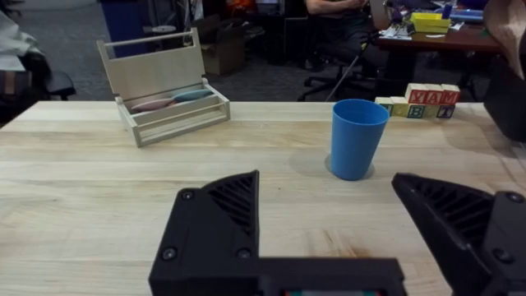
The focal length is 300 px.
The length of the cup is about 4.7 inches.
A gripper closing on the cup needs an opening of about 2.5 inches.
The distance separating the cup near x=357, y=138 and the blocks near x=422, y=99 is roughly 11.1 inches.
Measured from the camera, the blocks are 23.1 inches away.
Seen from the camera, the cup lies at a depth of 15.6 inches.
